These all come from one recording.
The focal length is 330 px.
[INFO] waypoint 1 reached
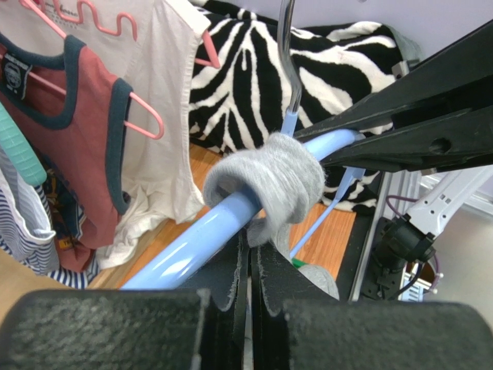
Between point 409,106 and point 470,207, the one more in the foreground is point 409,106.
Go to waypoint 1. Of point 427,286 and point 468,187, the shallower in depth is point 468,187.
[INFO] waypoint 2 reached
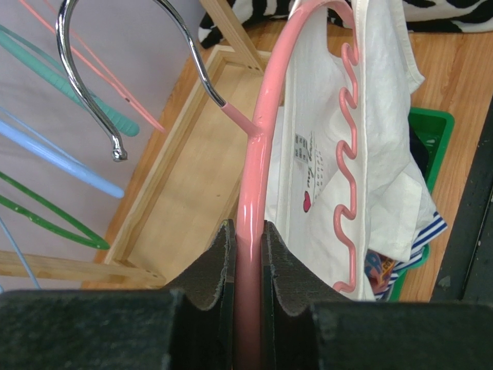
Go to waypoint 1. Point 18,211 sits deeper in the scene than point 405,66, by 8.3 cm.
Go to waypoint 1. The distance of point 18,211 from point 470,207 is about 91.2 cm.
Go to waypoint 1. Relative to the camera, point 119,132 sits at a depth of 34.0 cm.
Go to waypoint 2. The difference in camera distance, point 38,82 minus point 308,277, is 53.0 cm.
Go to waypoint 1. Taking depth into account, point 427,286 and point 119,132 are 63.9 cm apart.
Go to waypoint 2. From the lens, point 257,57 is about 72.5 cm away.
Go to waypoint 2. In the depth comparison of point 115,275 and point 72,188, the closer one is point 115,275.
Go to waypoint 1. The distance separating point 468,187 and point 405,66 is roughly 38.3 cm.
